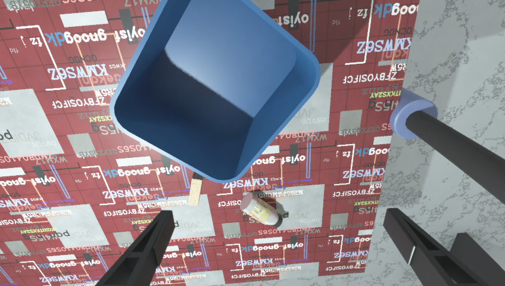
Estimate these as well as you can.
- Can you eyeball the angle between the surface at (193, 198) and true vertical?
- Roughly 90 deg.
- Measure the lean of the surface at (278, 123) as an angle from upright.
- Roughly 1 deg.
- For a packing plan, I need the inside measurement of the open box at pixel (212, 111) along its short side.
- Roughly 0.21m.
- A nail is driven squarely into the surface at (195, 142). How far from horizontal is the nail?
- Roughly 0 deg.
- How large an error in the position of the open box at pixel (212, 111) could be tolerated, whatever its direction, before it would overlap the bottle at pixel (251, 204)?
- Roughly 0.14m.
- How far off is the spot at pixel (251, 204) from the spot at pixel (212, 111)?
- Roughly 0.23m.
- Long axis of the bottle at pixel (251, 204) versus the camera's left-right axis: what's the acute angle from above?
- Roughly 41 deg.
